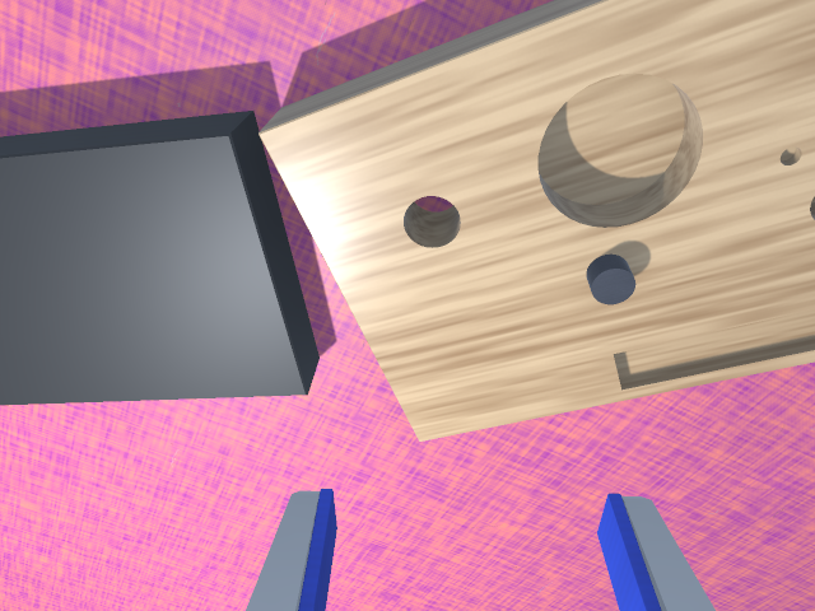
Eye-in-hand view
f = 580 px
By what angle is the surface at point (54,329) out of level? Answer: 0°
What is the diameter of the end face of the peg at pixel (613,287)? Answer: 0.6 inches
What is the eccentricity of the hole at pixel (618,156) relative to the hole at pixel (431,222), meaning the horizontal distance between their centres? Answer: 2.7 inches
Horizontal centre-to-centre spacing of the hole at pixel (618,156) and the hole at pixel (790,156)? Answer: 2.2 inches
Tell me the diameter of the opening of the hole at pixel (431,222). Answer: 0.9 inches
